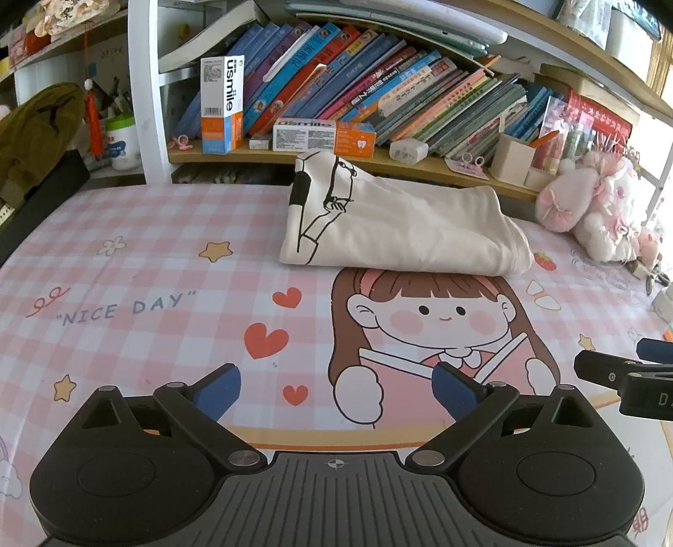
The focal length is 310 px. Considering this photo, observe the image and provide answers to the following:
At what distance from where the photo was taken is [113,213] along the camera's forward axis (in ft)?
1.131

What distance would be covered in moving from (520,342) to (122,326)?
0.352 metres

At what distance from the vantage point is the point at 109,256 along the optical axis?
28.1cm

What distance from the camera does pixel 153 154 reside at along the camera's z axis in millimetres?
377

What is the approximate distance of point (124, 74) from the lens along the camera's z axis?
0.449 meters

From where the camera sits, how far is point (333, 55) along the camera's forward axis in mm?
366

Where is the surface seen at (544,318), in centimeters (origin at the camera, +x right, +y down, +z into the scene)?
(21.6, 3.0, 27.5)

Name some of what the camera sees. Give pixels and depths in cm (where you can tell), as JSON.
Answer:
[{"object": "bookshelf", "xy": [349, 158]}, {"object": "folded white garment", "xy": [403, 231], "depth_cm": 27.6}, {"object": "pink checked desk mat", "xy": [147, 268], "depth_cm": 27.3}]

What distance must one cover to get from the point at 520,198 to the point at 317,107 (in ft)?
1.159

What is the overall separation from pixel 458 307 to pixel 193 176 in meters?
0.440

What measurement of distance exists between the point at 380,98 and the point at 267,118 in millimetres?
177

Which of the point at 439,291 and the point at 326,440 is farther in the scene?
the point at 439,291

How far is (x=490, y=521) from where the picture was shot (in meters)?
0.039

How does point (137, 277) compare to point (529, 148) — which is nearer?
point (137, 277)

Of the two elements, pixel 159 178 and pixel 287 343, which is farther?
pixel 159 178

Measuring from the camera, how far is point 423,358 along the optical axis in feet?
0.758

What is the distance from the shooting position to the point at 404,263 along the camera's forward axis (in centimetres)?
28.1

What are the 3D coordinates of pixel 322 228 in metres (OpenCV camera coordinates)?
(-0.013, -0.054, 0.275)
